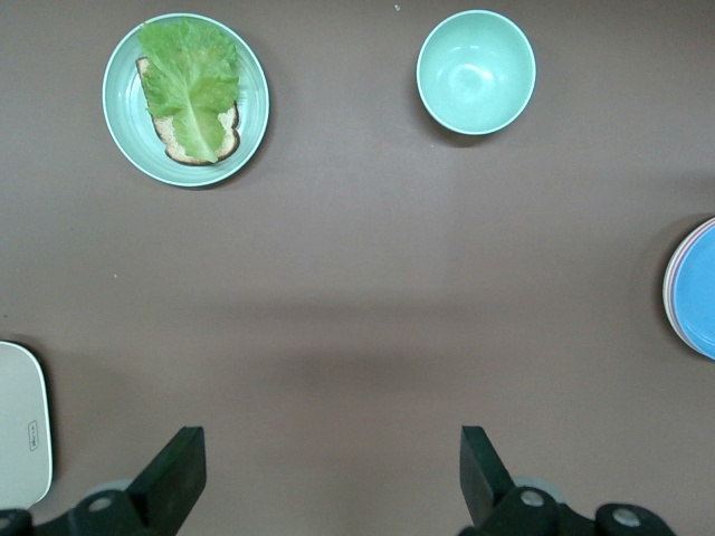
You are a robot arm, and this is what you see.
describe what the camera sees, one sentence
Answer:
Two black gripper fingers reach in at the bottom over a tabletop with lettuce on a slice of bread on a mint plate, an empty mint bowl, a blue round item at the right edge and a pale rounded object at the left edge.
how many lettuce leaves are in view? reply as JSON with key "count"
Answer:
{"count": 1}
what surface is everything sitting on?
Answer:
A plain, smooth grey-brown surface, likely a tabletop.
Given 1 m, is the pale green bowl located at (476, 72) nearer the camera than that? Yes or no?
Answer:
yes
